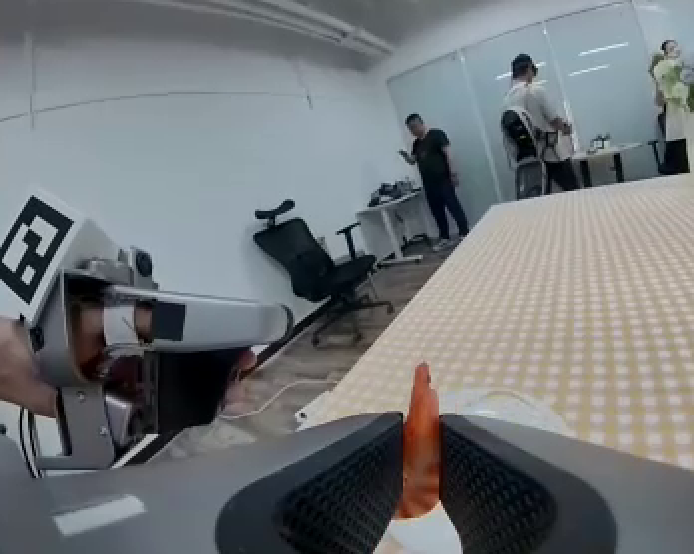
Question: Measure the point at (507, 409) to the point at (238, 44), straight line. Answer in m.
Answer: About 3.33 m

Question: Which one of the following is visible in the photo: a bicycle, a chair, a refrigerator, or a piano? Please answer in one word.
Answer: Chair

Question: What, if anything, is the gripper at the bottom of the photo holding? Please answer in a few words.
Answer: An elongated orange-red object

Question: What depth does the camera see the point at (507, 409) at? Answer in m.
Answer: About 0.22 m

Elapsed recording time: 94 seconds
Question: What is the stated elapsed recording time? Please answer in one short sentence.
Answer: The elapsed recording time is 94 seconds.

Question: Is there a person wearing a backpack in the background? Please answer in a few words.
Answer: Yes, there is.

